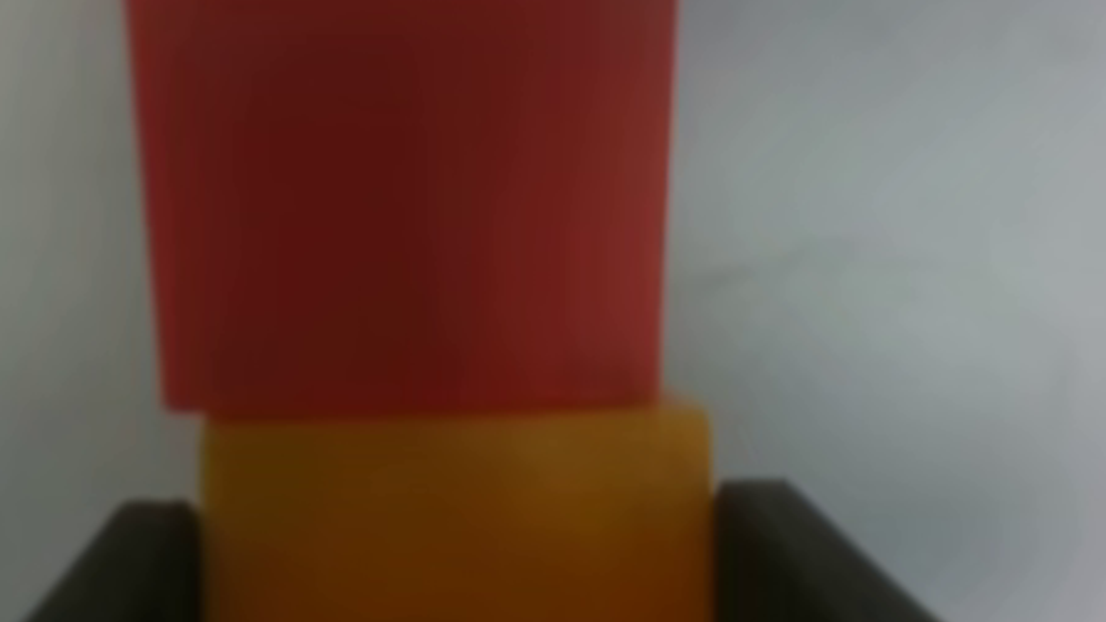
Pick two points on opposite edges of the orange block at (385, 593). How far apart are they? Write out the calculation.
Real size: about 4.0 cm
Opposite edges: (206, 596), (710, 590)
Size in pixels = sqrt((710 - 206)^2 + (596 - 590)^2) = 504 px
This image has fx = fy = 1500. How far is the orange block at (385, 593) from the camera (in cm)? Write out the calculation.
Depth = focal length * real size / size in pixels = 1500 * 4.0 / 504 = 11.9 cm
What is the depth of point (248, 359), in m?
0.117
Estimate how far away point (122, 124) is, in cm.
15.4
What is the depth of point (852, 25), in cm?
15.2
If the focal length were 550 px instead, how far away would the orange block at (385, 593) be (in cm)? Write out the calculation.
Depth = focal length * real size / size in pixels = 550 * 4.0 / 504 = 4.4 cm
